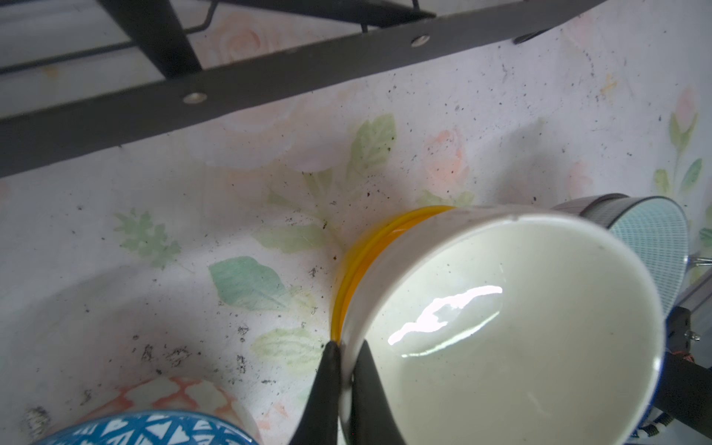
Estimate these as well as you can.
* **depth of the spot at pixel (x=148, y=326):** 5.6 inches.
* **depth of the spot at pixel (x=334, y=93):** 6.3 inches.
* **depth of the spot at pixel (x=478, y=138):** 7.8 inches.
